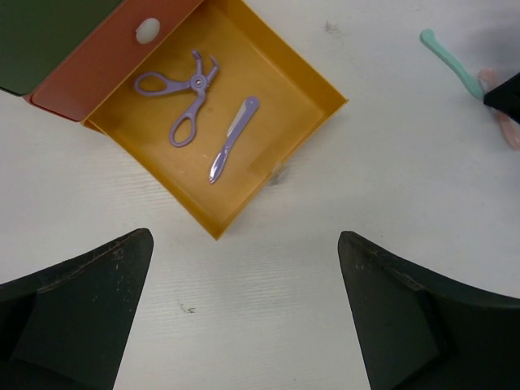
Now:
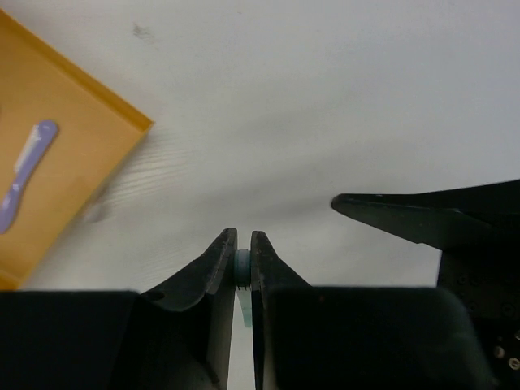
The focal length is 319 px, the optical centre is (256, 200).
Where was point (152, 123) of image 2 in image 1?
[344, 101]
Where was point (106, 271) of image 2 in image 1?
[279, 227]
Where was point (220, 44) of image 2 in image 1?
[398, 38]
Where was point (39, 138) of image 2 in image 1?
[245, 111]
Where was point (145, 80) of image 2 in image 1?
[330, 68]
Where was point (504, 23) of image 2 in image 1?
out of view
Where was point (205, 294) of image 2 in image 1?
on the gripper
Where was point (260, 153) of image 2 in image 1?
[425, 141]
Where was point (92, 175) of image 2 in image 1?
[279, 144]
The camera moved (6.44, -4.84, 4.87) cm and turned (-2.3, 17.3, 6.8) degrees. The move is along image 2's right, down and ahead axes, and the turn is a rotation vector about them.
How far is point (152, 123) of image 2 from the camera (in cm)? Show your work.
Same point in image 1: (344, 101)
Lens distortion: small
With the camera's turn undone = (344, 101) rotated by (2.3, -17.3, -6.8) degrees = (233, 86)
Shift in x = 233 - 152 = 81 px
Pixels from centre = 233 - 256 = -23 px
Depth = (focal length × move right - pixels from centre × move ahead) / shift = (319 × 6.44 - (-23) × 4.87) / 81 = (2054.36 - (-112.01)) / 81 = 2166.37 / 81 = 26.7 cm
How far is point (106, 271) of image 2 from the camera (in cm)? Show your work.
Same point in image 1: (279, 227)
Lens distortion: small
With the camera's turn undone = (279, 227) rotated by (2.3, -17.3, -6.8) degrees = (184, 217)
Shift in x = 184 - 106 = 78 px
Pixels from centre = 184 - 256 = -72 px
Depth = (focal length × move right - pixels from centre × move ahead) / shift = (319 × 6.44 - (-72) × 4.87) / 78 = (2054.36 - (-350.64)) / 78 = 2405 / 78 = 30.8 cm
